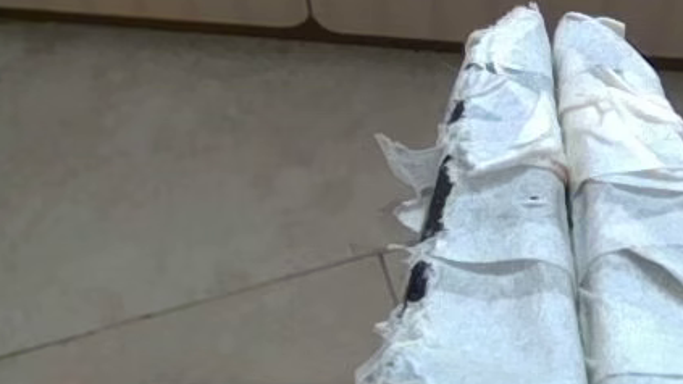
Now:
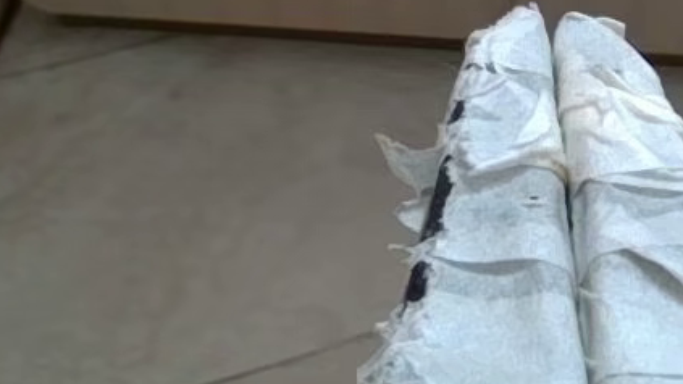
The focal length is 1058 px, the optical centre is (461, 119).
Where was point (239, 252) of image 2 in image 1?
[34, 233]
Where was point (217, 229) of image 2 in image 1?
[15, 211]
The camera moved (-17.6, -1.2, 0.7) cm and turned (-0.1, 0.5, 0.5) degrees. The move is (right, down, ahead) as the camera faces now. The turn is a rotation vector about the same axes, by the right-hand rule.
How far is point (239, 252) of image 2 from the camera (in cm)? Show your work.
Match in image 1: (34, 233)
Lens distortion: small
With the camera's turn undone = (34, 233) rotated by (0.1, -0.5, -0.5) degrees = (24, 235)
Parallax in x = 24 − 239 = -215 px
Pixels from centre = 24 − 461 = -437 px
Depth = (focal length × move right − pixels from centre × move ahead) / parallax = (1058 × (-17.6) − (-437) × 0.7) / (-215) = (-18620.8 − (-305.9)) / (-215) = -18314.9 / (-215) = 85.2 cm
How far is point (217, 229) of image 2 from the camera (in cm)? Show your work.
Match in image 1: (15, 211)
Lens distortion: small
With the camera's turn undone = (15, 211) rotated by (0.1, -0.5, -0.5) degrees = (5, 213)
Parallax in x = 5 − 217 = -212 px
Pixels from centre = 5 − 461 = -456 px
Depth = (focal length × move right − pixels from centre × move ahead) / parallax = (1058 × (-17.6) − (-456) × 0.7) / (-212) = (-18620.8 − (-319.2)) / (-212) = -18301.6 / (-212) = 86.3 cm
